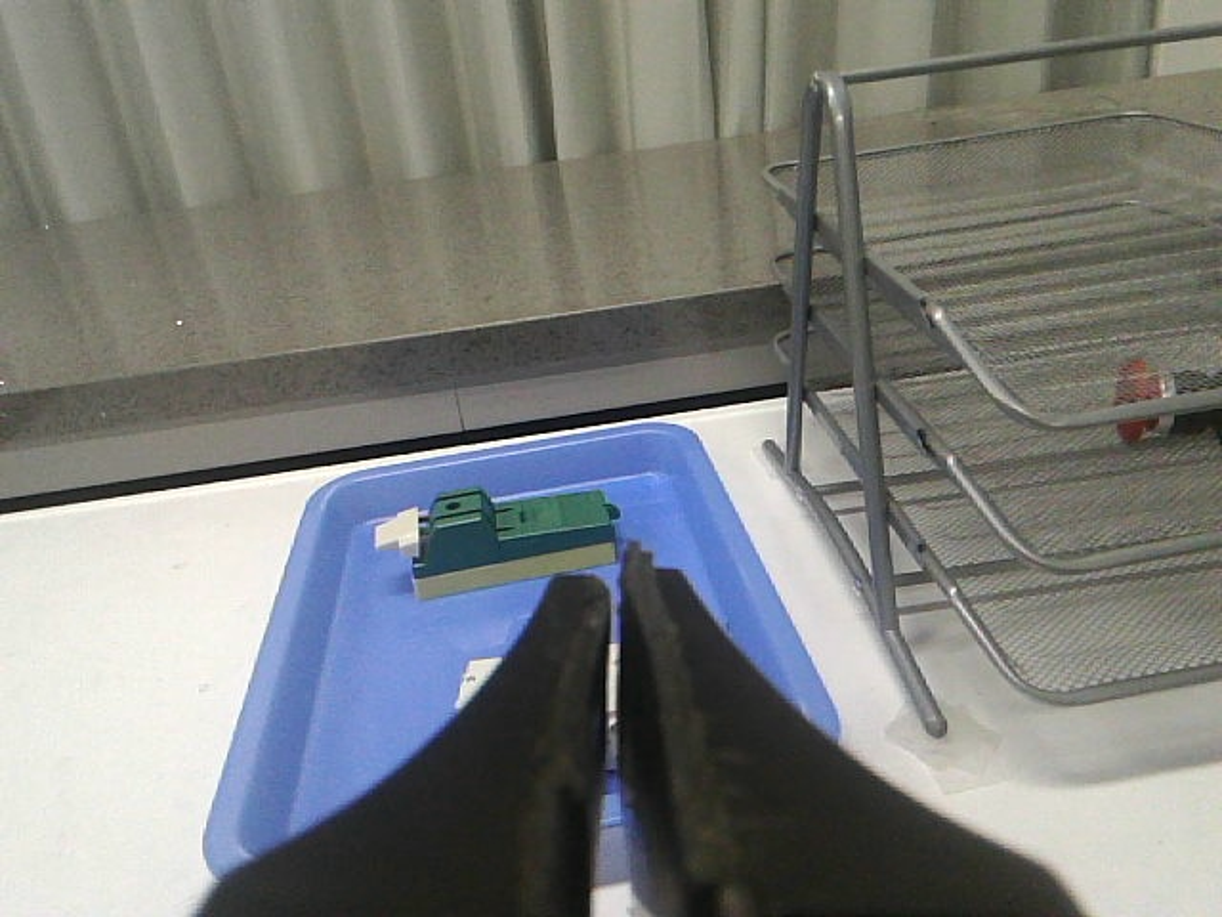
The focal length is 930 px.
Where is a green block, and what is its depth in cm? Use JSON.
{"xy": [514, 539], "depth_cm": 54.2}
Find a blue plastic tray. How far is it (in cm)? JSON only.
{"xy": [342, 707], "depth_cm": 47.4}
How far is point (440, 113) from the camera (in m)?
1.18
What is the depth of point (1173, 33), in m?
0.44
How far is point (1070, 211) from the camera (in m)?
0.59
